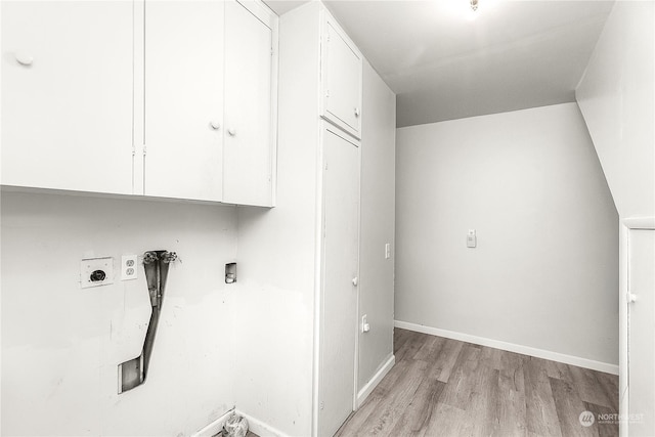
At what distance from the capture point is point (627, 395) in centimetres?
157

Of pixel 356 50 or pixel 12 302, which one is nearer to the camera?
pixel 12 302

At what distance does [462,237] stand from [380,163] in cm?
158

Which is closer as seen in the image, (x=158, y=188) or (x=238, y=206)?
(x=158, y=188)

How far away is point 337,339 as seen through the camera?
1843 mm

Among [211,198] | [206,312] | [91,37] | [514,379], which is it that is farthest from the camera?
[514,379]

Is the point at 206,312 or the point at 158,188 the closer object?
the point at 158,188

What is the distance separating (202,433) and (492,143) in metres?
3.61

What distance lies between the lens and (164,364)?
1576mm

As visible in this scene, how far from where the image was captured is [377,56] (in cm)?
217

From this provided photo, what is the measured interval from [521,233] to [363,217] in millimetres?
1952

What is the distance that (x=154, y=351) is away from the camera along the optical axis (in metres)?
1.53

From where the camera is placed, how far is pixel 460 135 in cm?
337

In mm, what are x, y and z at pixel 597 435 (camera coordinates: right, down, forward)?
(1725, 1387, 1865)

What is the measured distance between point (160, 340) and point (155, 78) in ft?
4.24

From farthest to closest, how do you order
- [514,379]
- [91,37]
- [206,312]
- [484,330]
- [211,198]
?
1. [484,330]
2. [514,379]
3. [206,312]
4. [211,198]
5. [91,37]

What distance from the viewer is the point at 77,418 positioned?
126 cm

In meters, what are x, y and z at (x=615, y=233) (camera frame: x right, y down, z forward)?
(2.62, 0.14, 2.65)

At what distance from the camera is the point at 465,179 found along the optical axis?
3346 millimetres

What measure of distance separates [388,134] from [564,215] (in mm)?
1947

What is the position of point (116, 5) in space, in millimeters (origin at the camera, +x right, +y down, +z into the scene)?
(-777, -783, 1072)

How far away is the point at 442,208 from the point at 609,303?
1.71 meters

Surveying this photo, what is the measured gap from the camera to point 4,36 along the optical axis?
0.84 meters
